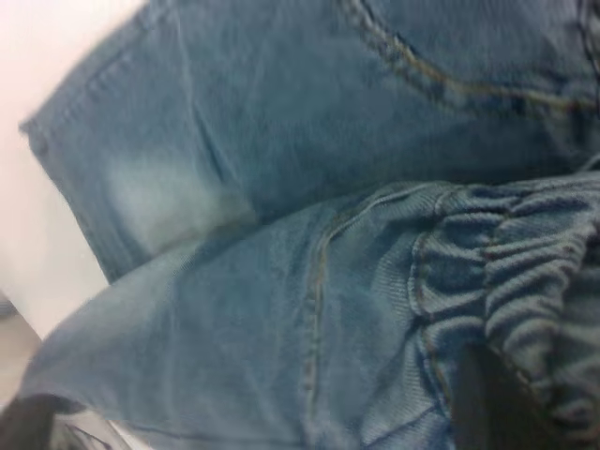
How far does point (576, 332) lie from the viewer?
12.4 centimetres

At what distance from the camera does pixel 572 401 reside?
0.108m

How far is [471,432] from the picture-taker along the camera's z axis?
0.089 meters

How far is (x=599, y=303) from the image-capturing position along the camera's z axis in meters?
0.123

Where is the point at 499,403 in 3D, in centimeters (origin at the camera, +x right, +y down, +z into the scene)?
(3.4, 2.9, 9.5)

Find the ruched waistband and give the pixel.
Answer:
[524, 272]

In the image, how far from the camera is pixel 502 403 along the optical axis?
9.5 centimetres

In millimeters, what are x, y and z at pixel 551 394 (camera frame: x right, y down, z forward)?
(52, 33, 116)

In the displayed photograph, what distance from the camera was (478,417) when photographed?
0.092 m

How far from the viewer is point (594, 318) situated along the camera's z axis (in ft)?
0.402

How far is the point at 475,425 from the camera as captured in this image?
0.090m
